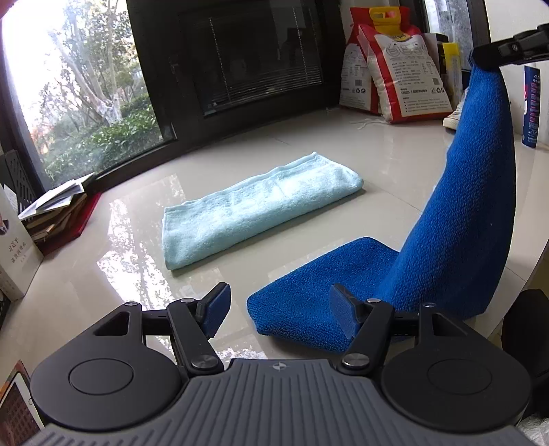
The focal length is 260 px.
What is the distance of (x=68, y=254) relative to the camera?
1.419ft

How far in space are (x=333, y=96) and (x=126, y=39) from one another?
0.825 meters

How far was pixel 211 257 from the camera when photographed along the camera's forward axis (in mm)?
328

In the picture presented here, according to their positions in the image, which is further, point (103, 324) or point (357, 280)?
point (357, 280)

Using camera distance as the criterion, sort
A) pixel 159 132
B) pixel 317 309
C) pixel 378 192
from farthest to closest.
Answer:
pixel 159 132, pixel 378 192, pixel 317 309

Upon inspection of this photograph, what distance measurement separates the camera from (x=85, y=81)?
22.87 inches

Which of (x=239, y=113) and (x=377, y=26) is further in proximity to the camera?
(x=239, y=113)

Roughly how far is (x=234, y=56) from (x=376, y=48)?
47.2cm

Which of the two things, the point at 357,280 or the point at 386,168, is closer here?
the point at 357,280

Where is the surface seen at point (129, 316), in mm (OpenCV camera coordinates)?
(-57, 34, 79)

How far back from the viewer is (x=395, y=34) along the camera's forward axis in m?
0.586

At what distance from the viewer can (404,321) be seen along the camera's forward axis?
8.5 centimetres

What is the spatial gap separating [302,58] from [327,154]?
1.894ft

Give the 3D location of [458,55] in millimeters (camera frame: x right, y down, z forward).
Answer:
(535, -514, 507)

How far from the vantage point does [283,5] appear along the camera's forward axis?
0.696 meters

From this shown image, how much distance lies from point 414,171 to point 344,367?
1.438 ft

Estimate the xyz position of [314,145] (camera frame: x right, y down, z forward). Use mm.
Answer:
(79, -195, 603)

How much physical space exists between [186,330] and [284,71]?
0.983 meters

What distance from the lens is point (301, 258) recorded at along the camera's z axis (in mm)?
296

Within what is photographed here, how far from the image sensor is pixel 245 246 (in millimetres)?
334

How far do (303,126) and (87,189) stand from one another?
2.505 feet

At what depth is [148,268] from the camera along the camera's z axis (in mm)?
336

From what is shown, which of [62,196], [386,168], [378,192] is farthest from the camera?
[62,196]
